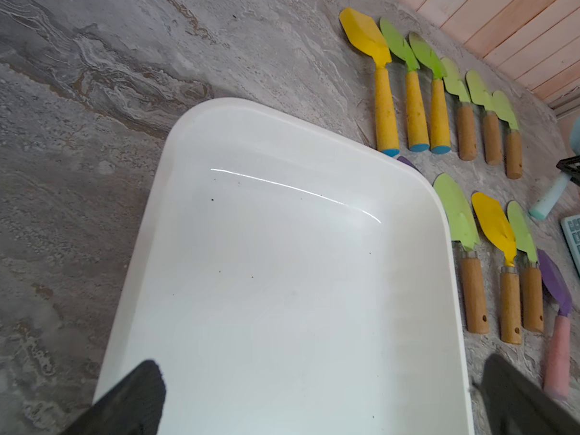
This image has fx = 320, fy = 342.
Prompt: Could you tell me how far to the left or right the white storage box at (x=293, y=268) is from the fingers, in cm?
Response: Left 2.4 centimeters

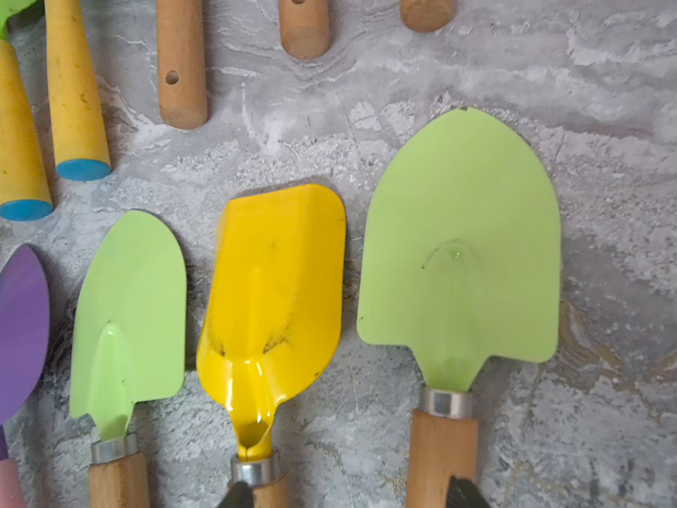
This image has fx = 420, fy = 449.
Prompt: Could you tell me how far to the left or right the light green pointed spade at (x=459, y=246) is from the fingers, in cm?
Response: Right 3.7 centimeters

